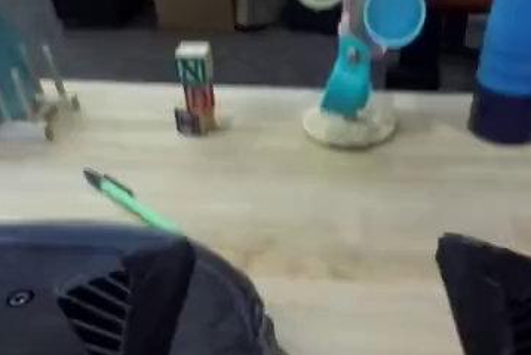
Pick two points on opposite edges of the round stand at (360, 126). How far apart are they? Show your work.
True span ≈ 9.7 cm
Opposite edges: (305, 130), (396, 125)
Span in pixels = √((396 − 305)² + (130 − 125)²) = 91 px
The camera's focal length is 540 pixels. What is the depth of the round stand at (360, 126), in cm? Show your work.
Distance = focal length × true span ÷ span in pixels = 540 × 9.7 ÷ 91 = 57.6 cm
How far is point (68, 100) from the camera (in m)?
0.616
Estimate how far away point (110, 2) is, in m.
3.152
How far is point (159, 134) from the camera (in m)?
0.578
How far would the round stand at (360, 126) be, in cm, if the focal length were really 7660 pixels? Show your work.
Distance = focal length × true span ÷ span in pixels = 7660 × 9.7 ÷ 91 = 816.5 cm
